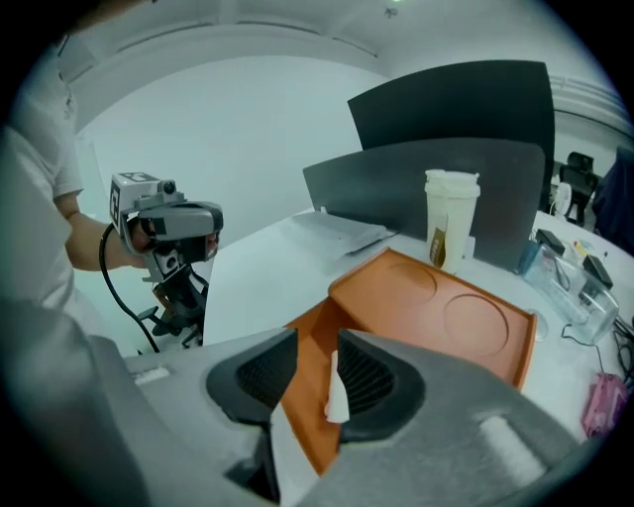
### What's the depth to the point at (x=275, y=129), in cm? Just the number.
120.1

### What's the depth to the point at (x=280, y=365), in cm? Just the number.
7.6

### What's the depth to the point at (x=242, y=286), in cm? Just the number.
41.5

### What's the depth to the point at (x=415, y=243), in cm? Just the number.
37.6

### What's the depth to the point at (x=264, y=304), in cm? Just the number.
33.0

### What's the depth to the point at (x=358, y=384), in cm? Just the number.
7.7

